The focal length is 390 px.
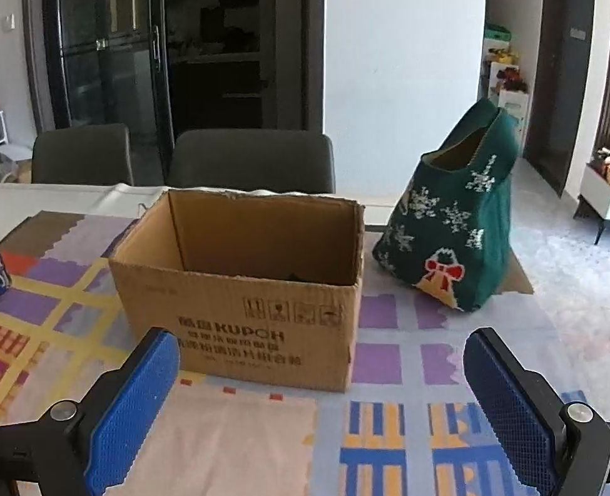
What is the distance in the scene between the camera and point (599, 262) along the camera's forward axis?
1738 millimetres

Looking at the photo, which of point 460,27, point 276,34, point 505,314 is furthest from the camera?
point 276,34

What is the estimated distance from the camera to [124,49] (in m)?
1.50

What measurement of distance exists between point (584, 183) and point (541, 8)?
67.93 inches

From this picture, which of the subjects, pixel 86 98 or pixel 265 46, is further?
pixel 86 98

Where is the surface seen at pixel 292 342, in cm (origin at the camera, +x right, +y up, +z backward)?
(-1.2, -8.5, -34.0)

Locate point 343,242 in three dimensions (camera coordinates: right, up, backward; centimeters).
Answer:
(4.4, 0.6, -44.1)

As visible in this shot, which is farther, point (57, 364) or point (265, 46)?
point (265, 46)

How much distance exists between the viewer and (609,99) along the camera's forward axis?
172.9 cm

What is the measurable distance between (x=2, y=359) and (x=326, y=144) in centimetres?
71.2

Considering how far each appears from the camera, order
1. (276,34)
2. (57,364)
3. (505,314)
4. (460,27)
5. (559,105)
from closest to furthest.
(57,364)
(505,314)
(460,27)
(276,34)
(559,105)

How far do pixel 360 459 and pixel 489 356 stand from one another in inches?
10.85

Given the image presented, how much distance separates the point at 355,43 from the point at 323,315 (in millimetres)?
1248

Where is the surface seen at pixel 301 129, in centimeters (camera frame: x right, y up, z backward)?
(-1.6, 52.3, -165.3)

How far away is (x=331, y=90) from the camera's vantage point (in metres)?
1.37

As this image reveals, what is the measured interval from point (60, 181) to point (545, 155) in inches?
138.61

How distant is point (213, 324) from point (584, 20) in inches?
129.03

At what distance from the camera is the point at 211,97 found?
3380 millimetres

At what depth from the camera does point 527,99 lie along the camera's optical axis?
2926mm

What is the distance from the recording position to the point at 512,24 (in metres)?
3.06

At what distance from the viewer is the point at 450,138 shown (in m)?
0.45

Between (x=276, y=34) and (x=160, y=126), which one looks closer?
(x=276, y=34)

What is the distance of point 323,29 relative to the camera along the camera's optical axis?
48.92 inches
